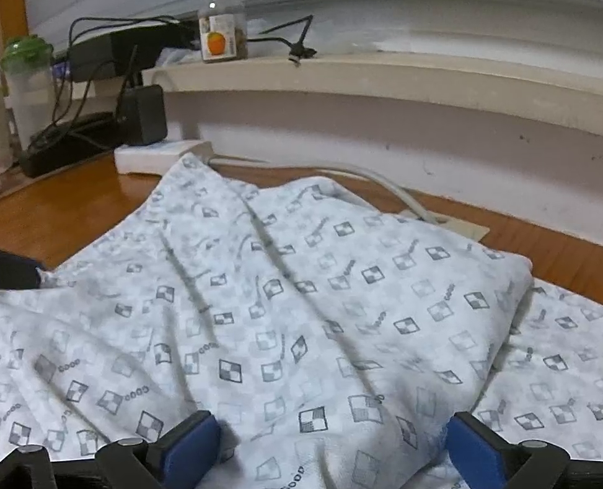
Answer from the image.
Is the camera more than 1 meter away from the spot at (124, 126)? Yes or no?
Answer: no
Which of the two, the spot at (374, 333) or the spot at (49, 258), is further from the camera?
Answer: spot at (49, 258)
How far back from the lens is the spot at (506, 208)? Report lengths in m. Digits only.
Answer: 0.327
For this image, determine the depth of the spot at (577, 142). Report lengths in m. Digits only.
Answer: 0.272
So is the spot at (35, 383) further from the camera than 0.3 meters, would you say? Yes or no?
Answer: no
